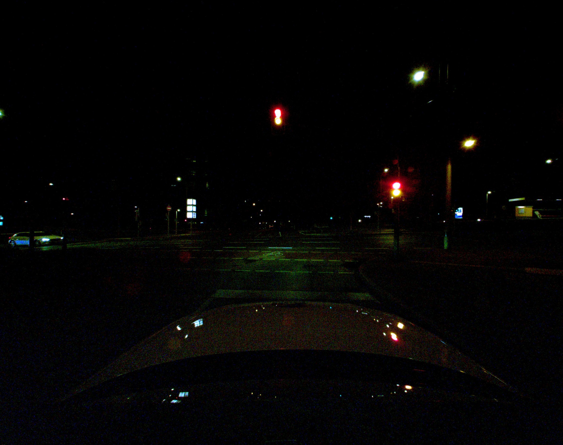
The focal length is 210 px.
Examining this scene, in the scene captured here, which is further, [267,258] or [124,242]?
[124,242]

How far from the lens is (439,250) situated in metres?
10.6

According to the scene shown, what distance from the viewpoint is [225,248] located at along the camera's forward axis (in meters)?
12.9

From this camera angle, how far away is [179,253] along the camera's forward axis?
11072 mm

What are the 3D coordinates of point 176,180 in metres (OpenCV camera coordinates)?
(-31.19, -11.45, 60.02)

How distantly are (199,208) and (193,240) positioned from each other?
1650 inches

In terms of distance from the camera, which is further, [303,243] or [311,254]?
[303,243]

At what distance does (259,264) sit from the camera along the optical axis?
7882 millimetres

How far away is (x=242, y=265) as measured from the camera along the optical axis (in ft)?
25.2

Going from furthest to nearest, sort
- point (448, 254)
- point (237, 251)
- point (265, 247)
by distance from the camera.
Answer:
point (265, 247) > point (237, 251) > point (448, 254)

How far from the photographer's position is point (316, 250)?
11896mm

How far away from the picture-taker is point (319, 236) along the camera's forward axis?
21449mm

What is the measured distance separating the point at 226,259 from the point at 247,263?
1442mm

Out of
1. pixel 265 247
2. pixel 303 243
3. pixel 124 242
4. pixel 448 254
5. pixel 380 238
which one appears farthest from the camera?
pixel 124 242

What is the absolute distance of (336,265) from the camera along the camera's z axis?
25.5ft

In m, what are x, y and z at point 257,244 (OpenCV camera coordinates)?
(-1.98, 1.67, 15.18)

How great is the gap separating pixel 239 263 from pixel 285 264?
5.96 ft

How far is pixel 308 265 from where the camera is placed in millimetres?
7789

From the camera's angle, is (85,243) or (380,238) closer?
(380,238)

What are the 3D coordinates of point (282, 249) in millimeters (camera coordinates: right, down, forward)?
(-162, 1653, 12603)

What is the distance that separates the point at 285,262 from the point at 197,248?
7.66 metres

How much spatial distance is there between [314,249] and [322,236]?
8958 mm

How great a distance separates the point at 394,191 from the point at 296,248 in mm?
6679
